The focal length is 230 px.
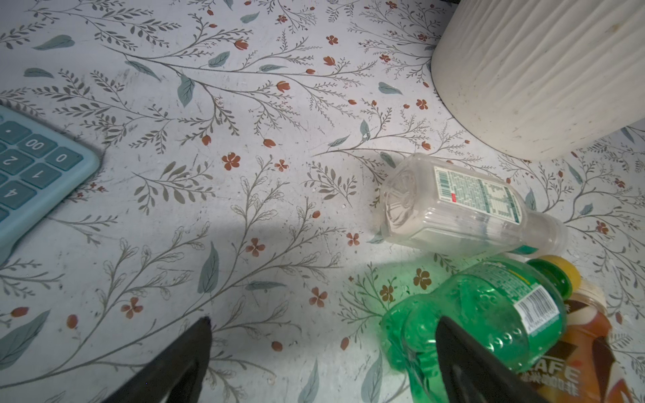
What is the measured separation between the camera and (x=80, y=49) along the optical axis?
0.732 ft

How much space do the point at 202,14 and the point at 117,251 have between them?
0.268 metres

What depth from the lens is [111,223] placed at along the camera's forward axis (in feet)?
0.560

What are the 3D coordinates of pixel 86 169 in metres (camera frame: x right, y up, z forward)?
(-0.178, 0.023, 0.171)

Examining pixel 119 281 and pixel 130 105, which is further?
pixel 130 105

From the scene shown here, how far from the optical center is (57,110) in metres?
0.196

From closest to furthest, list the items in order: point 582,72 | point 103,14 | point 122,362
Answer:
1. point 122,362
2. point 582,72
3. point 103,14

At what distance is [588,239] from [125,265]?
0.440m

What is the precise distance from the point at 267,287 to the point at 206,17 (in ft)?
0.991

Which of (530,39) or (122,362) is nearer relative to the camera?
(122,362)

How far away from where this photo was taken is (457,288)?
154 millimetres

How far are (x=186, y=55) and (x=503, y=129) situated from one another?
0.355 metres

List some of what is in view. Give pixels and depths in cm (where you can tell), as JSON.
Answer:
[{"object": "green yellow-capped bottle", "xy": [481, 314], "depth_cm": 13.6}, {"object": "brown bottle", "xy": [587, 334], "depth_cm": 16.3}, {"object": "teal calculator", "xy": [31, 167]}, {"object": "square bottle", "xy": [464, 209], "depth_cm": 15.4}]

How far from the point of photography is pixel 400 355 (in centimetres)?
14.6

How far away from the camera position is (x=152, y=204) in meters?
0.181

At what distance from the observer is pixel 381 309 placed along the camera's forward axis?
0.598 feet

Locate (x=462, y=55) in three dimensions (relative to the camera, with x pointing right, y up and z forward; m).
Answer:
(0.157, 0.154, 0.254)

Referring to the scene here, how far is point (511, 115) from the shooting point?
0.776 ft
